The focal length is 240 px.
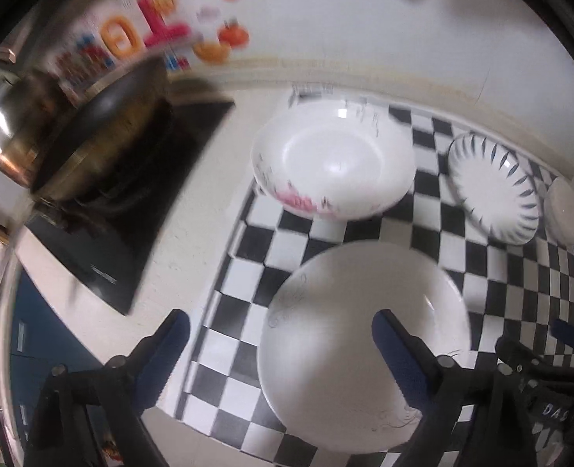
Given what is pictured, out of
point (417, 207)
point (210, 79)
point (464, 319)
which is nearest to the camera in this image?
point (464, 319)

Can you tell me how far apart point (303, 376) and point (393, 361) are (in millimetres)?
191

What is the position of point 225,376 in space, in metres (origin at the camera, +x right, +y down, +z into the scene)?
(-0.074, 0.176, 0.250)

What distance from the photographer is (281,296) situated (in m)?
0.267

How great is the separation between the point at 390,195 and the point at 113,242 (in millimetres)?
463

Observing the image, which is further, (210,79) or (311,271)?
(210,79)

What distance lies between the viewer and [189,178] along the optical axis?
37.4 cm

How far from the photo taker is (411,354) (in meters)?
0.069

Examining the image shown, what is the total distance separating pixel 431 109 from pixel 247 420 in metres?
0.607

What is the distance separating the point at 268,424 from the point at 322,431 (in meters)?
0.066

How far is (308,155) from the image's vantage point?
0.354 meters

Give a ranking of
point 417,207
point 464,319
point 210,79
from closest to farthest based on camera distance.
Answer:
1. point 464,319
2. point 417,207
3. point 210,79

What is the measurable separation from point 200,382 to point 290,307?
156mm

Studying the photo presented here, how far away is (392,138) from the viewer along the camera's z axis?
338 millimetres

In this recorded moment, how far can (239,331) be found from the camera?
0.270 m

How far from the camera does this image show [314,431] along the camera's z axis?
0.664 feet

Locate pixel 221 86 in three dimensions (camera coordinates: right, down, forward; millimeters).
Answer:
(-152, -356, 482)

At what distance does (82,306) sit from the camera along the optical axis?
1.028 ft

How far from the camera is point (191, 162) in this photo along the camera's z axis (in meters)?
0.387

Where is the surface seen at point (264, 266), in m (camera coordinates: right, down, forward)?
(-0.028, 0.041, 0.297)

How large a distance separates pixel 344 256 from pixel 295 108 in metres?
0.265

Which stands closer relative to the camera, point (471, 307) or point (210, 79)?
point (471, 307)

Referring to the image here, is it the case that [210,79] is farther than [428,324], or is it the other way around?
[210,79]
